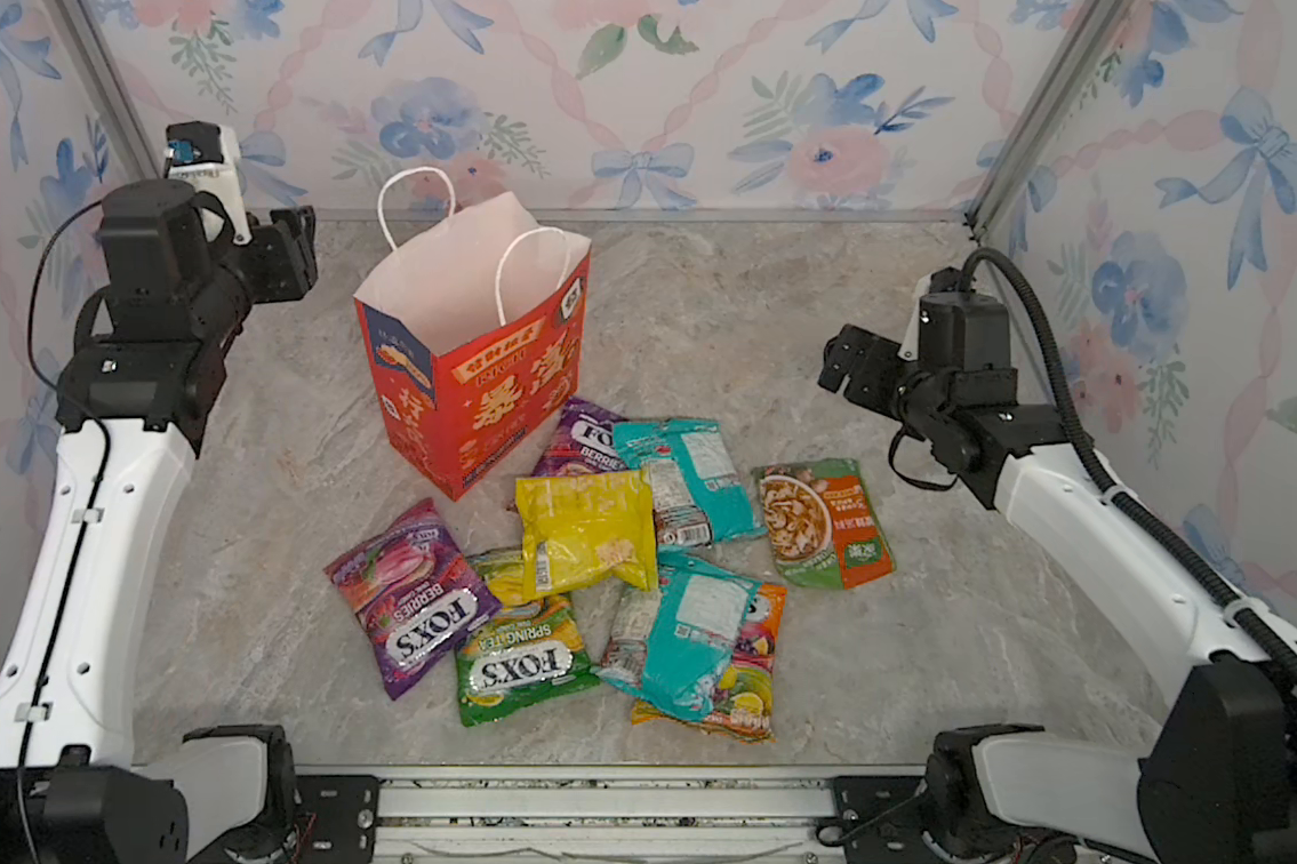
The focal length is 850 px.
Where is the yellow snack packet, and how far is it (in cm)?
(577, 529), 87.6 cm
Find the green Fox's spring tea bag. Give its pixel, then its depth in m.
(527, 654), 0.823 m
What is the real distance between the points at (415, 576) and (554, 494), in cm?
16.5
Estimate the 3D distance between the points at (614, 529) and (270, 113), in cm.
70.1
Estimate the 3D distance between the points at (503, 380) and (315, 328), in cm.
36.8
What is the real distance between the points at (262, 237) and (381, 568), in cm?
39.8
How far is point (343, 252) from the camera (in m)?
1.187
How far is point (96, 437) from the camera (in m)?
0.480
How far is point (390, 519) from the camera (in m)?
0.934
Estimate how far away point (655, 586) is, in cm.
84.9
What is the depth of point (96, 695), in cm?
40.5
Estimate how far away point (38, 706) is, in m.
0.399
